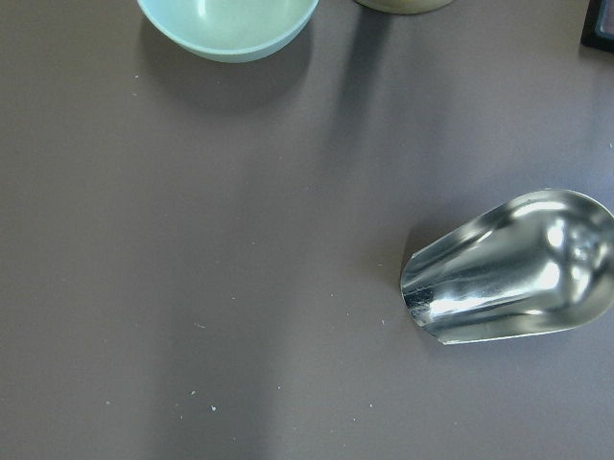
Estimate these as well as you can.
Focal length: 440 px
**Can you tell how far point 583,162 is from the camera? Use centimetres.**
34.4 centimetres

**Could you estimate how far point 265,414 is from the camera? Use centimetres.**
33.4 centimetres

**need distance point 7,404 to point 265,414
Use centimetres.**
19.6 centimetres

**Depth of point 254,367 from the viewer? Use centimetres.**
33.6 centimetres

